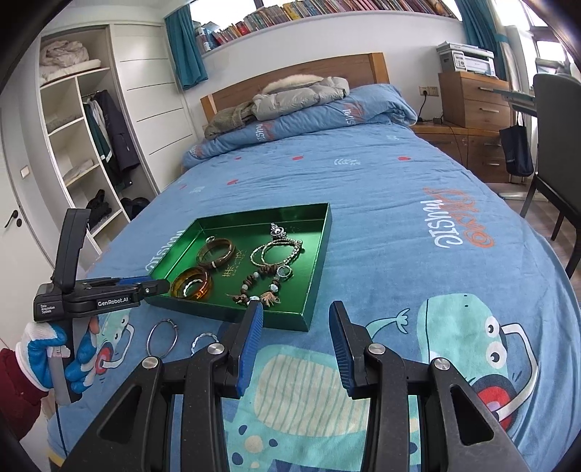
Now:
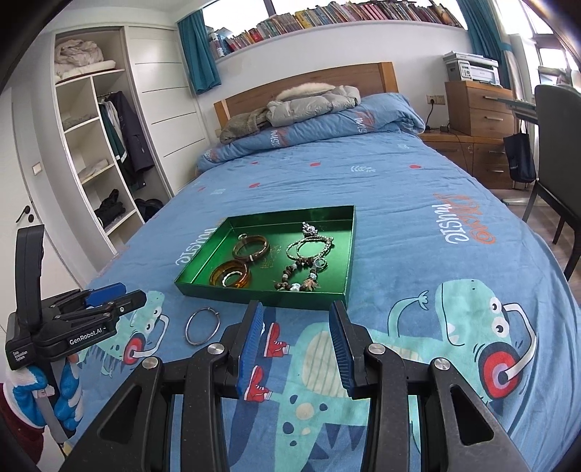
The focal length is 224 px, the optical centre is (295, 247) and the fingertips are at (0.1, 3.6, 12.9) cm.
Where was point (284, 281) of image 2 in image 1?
[243, 294]
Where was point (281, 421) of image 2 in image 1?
[230, 451]
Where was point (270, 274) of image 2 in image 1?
[231, 283]
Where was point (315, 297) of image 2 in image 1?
[270, 315]
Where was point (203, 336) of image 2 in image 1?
[162, 349]
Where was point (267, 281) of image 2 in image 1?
[226, 292]
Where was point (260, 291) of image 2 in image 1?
[216, 304]
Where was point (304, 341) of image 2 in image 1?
[258, 364]
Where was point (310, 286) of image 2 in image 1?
[268, 300]
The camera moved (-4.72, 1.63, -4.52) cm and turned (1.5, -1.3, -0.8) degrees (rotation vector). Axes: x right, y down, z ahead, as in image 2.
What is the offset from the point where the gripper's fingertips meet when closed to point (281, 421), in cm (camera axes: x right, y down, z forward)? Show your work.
Same point in image 1: (230, 451)
Lens distortion: too large to triangulate
Depth ~ 18.3 cm
Right of the camera ~ -1.5 cm
Down from the camera ~ 18.2 cm
From the fingertips = (right, down, depth) - fingertips = (-1.5, 18.2, 18.3) - (0.1, 3.6, 12.9) = (-1.6, 14.6, 5.4) cm
Is that point where the fingertips would close? no
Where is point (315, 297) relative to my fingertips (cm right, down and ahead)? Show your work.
Same point in image 1: (270, 315)
Lens distortion: small
With the camera's turn undone = (270, 315) rotated by (-1.5, 1.3, 0.8) degrees = (274, 321)
Shift in x = 274 - 315 = -41 px
Pixels from centre = 274 - 295 = -21 px
Depth = (focal length * move right - pixels from centre * move ahead) / shift = (224 * (-4.72) - (-21) * (-4.52)) / (-41) = (-1057.28 - 94.92) / (-41) = -1152.2 / (-41) = 28.1 cm
Right of the camera = (x - centre x) * depth / focal length = (315 - 295) * 28.1 / 224 = 2.5 cm
Down from the camera = (y - centre y) * depth / focal length = (297 - 247) * 28.1 / 224 = 6.3 cm
From the fingertips = (right, down, depth) - fingertips = (2.5, 6.3, 28.1) - (0.1, 3.6, 12.9) = (2.4, 2.7, 15.2) cm
Is that point where the fingertips would close? no
